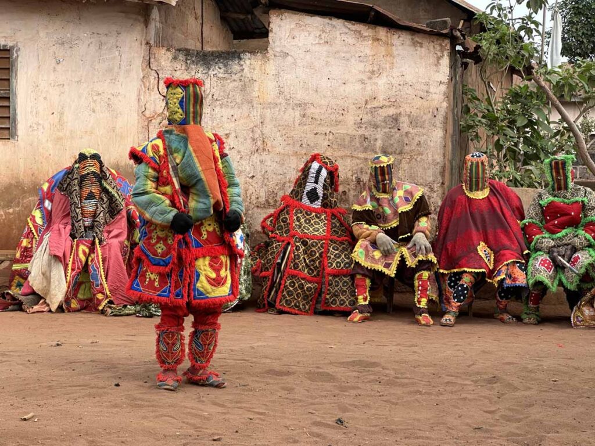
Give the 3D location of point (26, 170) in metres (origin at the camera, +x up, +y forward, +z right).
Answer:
(0.63, 10.20, -3.24)

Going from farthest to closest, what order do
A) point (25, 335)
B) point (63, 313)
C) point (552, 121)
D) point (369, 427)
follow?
point (552, 121) → point (63, 313) → point (25, 335) → point (369, 427)

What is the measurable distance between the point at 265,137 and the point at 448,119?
2.18 m

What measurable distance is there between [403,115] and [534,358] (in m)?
4.13

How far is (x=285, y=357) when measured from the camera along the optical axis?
21.4 feet

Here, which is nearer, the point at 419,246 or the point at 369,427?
the point at 369,427

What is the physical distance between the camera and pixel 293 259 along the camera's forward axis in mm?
9281

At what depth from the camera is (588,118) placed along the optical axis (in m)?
21.0

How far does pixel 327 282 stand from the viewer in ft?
30.1

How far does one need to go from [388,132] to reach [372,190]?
1.17 meters

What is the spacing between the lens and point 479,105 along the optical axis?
11555mm

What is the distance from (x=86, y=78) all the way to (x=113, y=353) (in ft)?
15.2

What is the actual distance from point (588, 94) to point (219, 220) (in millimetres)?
7758

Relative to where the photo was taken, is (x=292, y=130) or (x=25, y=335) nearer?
(x=25, y=335)

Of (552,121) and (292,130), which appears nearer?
(292,130)

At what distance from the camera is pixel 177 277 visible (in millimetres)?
5383

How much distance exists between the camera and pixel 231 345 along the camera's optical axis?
23.2ft

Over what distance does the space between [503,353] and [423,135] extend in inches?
149

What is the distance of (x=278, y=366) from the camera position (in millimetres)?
6156

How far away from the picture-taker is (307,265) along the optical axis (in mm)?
9320

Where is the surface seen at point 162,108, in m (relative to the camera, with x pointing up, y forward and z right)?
(1.38, 10.24, -1.61)

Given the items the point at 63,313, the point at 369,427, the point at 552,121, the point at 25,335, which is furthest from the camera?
the point at 552,121

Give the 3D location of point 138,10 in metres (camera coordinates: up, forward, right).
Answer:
(2.55, 10.20, -1.91)
